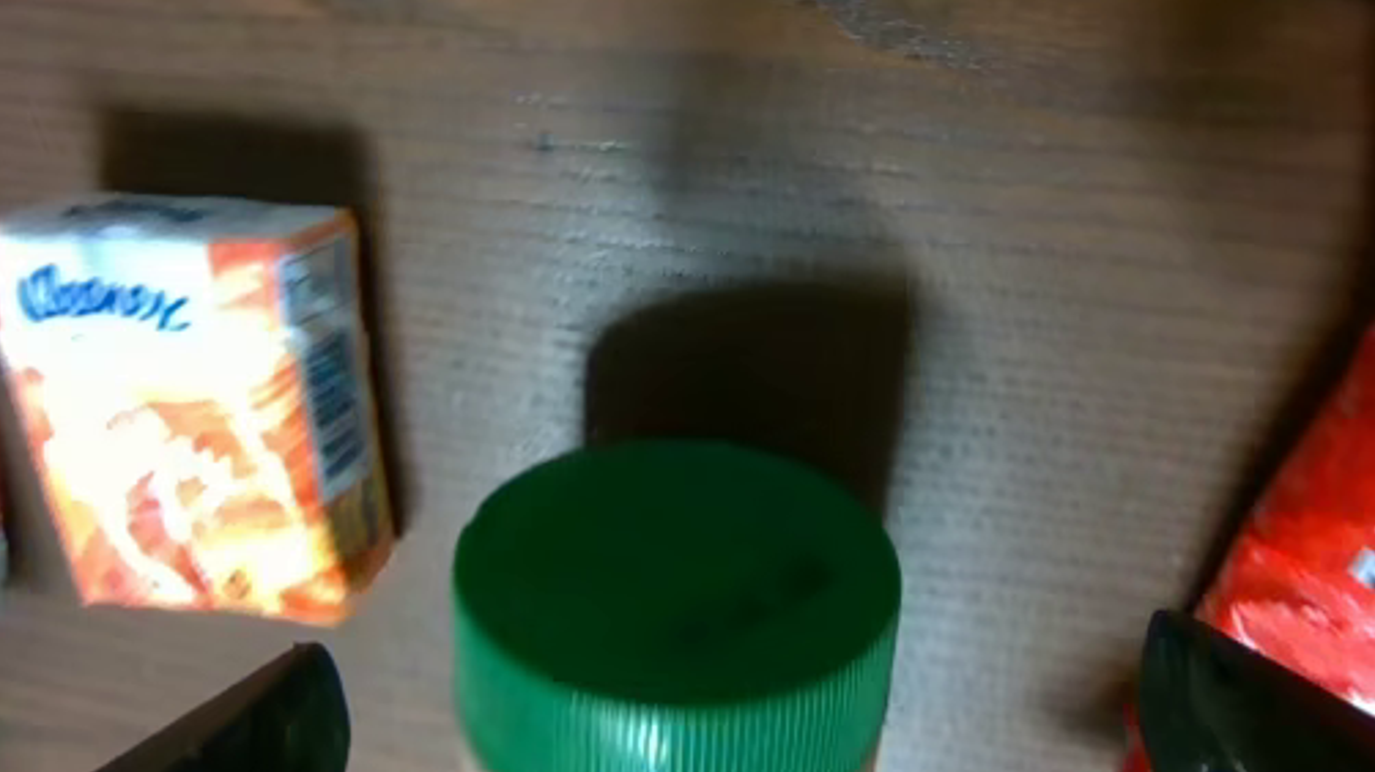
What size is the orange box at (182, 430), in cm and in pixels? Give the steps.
Actual size ≈ 7.4 cm
Edge pixels: (155, 199), (204, 609)
Apparent size = √((204 − 155)² + (609 − 199)²) = 413 px
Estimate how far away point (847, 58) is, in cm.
13.1
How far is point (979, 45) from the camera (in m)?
0.13
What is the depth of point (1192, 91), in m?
0.12
